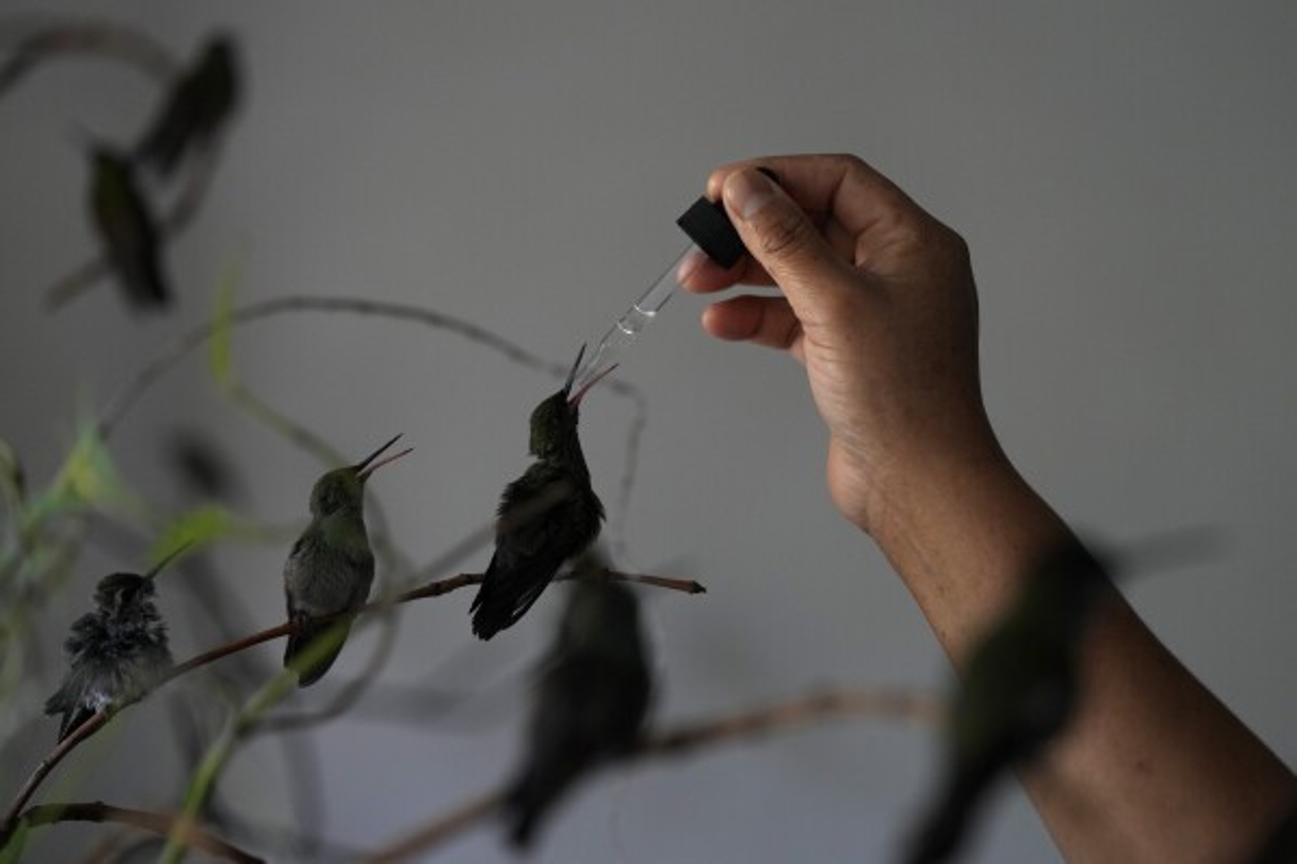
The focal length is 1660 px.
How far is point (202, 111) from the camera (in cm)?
35.7
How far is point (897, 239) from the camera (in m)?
0.65
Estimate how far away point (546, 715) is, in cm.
30.0
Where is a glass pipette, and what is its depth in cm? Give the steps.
Location: (661, 291)
Edge pixels: (579, 384), (726, 213)
Apparent size = sqrt((726 - 579)**2 + (384 - 213)**2) = 225 px
Actual size ~ 8.1 cm
Distance = focal length * actual size / apparent size = 1660 * 8.1 / 225 = 59.8 cm
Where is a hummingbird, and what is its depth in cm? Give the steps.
Location: (540, 514)
Edge pixels: (490, 637), (583, 347)
Apparent size = sqrt((583 - 490)**2 + (637 - 347)**2) = 305 px
Actual size ~ 7.9 cm
Distance = focal length * actual size / apparent size = 1660 * 7.9 / 305 = 43.0 cm
